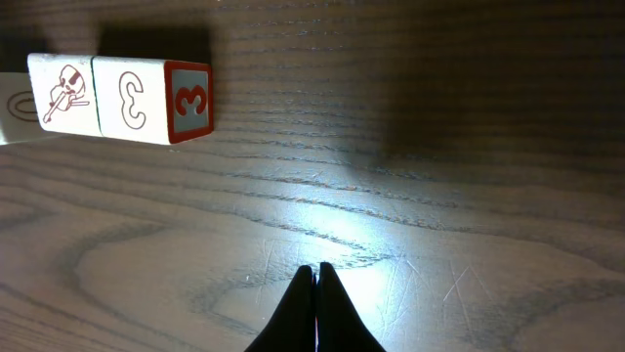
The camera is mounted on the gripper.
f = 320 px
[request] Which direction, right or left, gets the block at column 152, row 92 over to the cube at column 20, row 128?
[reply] left
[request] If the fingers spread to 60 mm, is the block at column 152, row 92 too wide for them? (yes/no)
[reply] No.
